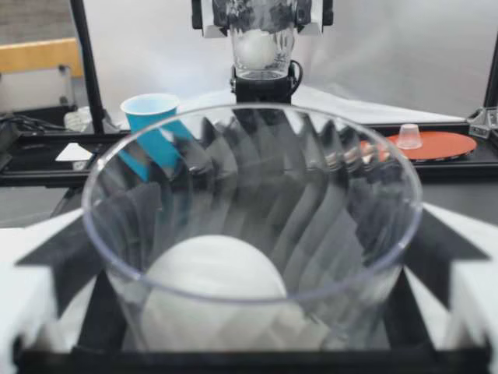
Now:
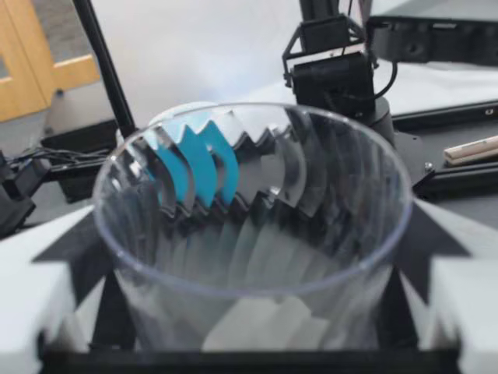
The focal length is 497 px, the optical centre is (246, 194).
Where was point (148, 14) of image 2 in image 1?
[123, 18]
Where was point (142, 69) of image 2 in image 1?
[112, 61]
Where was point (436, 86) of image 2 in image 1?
[338, 106]
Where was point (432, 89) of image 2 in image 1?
[335, 108]
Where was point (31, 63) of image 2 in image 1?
out of view
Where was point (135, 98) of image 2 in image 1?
[103, 84]
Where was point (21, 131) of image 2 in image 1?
out of view
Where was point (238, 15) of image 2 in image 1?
[194, 30]
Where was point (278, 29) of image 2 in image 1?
[223, 45]
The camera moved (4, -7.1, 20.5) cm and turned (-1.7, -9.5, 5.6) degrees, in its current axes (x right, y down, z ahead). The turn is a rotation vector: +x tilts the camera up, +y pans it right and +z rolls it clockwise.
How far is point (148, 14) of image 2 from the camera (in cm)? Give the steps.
In image 1: (123, 18)
Lens distortion: small
With the camera's turn undone = (123, 18) rotated by (1.7, 9.5, -5.6) degrees = (190, 15)
Parallax in x = 190 - 148 = 42 px
Pixels from centre = 190 - 246 = -56 px
Depth = (focal length * move right - pixels from centre * move ahead) / parallax = (497 * 4 - (-56) * 20.5) / 42 = (1988 - (-1148)) / 42 = 3136 / 42 = 74.7 cm
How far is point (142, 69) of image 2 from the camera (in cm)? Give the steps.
In image 1: (112, 61)
Lens distortion: small
With the camera's turn undone = (112, 61) rotated by (1.7, 9.5, -5.6) degrees = (184, 59)
Parallax in x = 184 - 142 = 42 px
Pixels from centre = 184 - 246 = -62 px
Depth = (focal length * move right - pixels from centre * move ahead) / parallax = (497 * 4 - (-62) * 20.5) / 42 = (1988 - (-1271)) / 42 = 3259 / 42 = 77.6 cm
